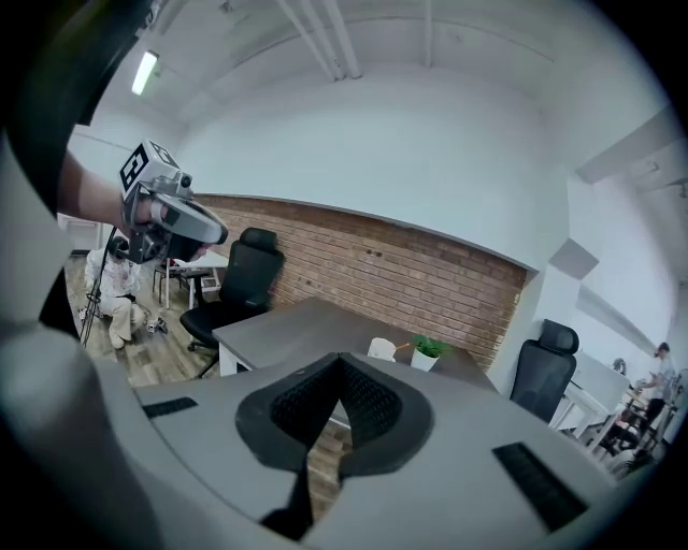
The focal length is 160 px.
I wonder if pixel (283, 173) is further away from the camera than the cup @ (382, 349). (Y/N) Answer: Y
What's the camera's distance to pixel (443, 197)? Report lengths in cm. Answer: 80.5 cm
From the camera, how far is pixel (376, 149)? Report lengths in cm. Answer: 89.6 cm
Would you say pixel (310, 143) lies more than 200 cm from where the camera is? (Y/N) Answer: N
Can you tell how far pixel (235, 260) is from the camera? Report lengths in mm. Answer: 1208 mm
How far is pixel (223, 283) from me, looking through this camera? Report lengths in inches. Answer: 45.6 in
